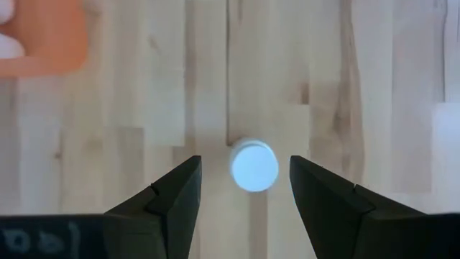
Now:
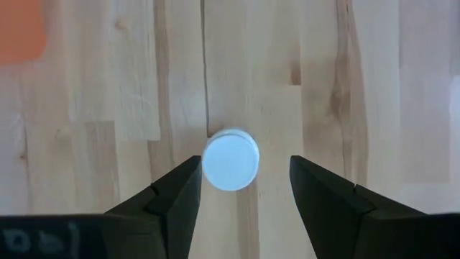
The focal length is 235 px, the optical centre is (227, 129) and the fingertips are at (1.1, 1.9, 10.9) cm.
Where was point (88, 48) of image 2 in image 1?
[124, 61]
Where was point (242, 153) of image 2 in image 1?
[265, 162]
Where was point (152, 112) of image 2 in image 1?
[178, 122]
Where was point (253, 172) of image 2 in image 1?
[272, 177]
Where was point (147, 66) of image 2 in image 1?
[176, 81]
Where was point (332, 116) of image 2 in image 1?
[335, 133]
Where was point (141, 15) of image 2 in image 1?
[173, 35]
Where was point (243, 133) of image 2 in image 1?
[262, 143]
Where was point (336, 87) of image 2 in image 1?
[338, 108]
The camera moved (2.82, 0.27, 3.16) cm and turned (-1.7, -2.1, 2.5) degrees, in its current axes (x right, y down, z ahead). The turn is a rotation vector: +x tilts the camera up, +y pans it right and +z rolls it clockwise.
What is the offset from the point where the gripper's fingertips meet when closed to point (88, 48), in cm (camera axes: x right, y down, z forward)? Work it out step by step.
Same point in image 1: (124, 61)
Lens distortion: small
With the camera's turn undone = (124, 61) rotated by (1.7, 2.1, -2.5) degrees = (130, 59)
Shift in x = 130 - 88 = 42 px
Pixels from centre = 130 - 227 = -97 px
Depth = (focal length * move right - pixels from centre * move ahead) / shift = (235 * 2.82 - (-97) * 3.16) / 42 = (662.7 - (-306.52)) / 42 = 969.22 / 42 = 23.1 cm
Right of the camera = (x - centre x) * depth / focal length = (88 - 227) * 23.1 / 235 = -13.7 cm
Down from the camera = (y - centre y) * depth / focal length = (48 - 129) * 23.1 / 235 = -8.0 cm
Offset = (right, down, depth) - fingertips = (-13.7, -8.0, 23.1) - (1.1, 1.9, 10.9) = (-14.8, -9.9, 12.2) cm
Would the fingertips close on that exact spot? no
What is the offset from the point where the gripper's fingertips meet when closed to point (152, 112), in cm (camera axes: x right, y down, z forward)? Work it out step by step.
Same point in image 1: (178, 122)
Lens distortion: small
With the camera's turn undone = (178, 122) rotated by (1.7, 2.1, -2.5) degrees = (186, 117)
Shift in x = 186 - 152 = 34 px
Pixels from centre = 186 - 227 = -41 px
Depth = (focal length * move right - pixels from centre * move ahead) / shift = (235 * 2.82 - (-41) * 3.16) / 34 = (662.7 - (-129.56)) / 34 = 792.26 / 34 = 23.3 cm
Right of the camera: about -7.6 cm
Down from the camera: about -1.6 cm
Offset = (right, down, depth) - fingertips = (-7.6, -1.6, 23.3) - (1.1, 1.9, 10.9) = (-8.7, -3.5, 12.4) cm
Would the fingertips close on that exact spot? no
